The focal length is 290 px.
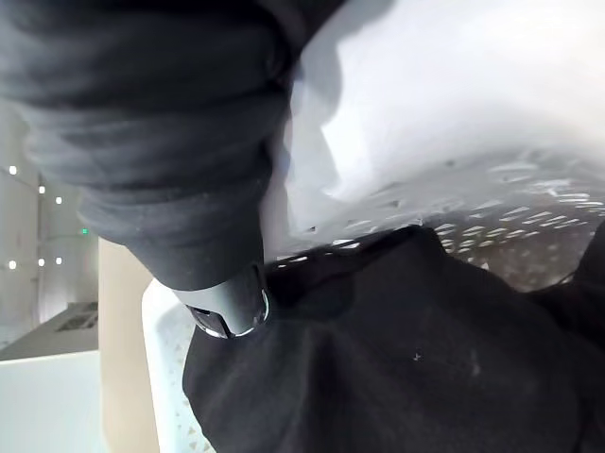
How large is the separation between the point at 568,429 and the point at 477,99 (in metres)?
0.09

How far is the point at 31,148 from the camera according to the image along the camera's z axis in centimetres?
4.9

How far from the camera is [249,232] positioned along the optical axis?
75 mm

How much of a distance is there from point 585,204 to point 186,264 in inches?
7.15

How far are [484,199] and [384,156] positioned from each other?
2.75 inches

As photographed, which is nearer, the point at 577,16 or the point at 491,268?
the point at 577,16

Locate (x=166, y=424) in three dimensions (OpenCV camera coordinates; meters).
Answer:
(-0.079, 0.116, 0.177)

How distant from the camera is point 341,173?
0.08m

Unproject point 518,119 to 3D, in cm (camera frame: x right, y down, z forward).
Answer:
(5.6, -3.0, 7.1)

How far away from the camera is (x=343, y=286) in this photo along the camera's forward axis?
0.340ft

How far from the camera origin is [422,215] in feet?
0.36

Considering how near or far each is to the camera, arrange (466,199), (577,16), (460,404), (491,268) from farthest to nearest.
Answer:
(491,268) → (466,199) → (460,404) → (577,16)

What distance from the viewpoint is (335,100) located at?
0.204ft

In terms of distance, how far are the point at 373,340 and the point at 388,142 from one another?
0.06 meters

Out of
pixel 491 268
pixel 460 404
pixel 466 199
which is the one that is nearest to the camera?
pixel 460 404

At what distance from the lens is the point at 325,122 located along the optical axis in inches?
2.63

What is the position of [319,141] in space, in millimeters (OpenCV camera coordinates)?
(6, -24, 70)

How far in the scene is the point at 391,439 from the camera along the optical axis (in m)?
0.08

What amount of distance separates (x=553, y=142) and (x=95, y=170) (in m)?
0.11

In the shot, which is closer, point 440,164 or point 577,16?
point 577,16

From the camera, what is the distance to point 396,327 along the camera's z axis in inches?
3.65
